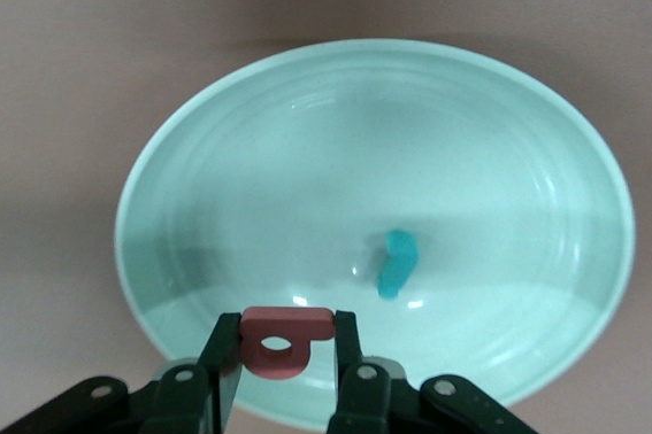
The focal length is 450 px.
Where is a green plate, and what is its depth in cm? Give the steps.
Position in the image: (288, 187)
Edges: (127, 177), (633, 247)
Size in the image = √((633 − 127)² + (247 − 177)²) = 511 px
Real size ≈ 18.3 cm
Distance = focal length × real size ÷ size in the image = 450 × 18.3 ÷ 511 = 16.1 cm
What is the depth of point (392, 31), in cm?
15.2
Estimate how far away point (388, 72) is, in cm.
15.1
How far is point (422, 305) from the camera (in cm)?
20.5
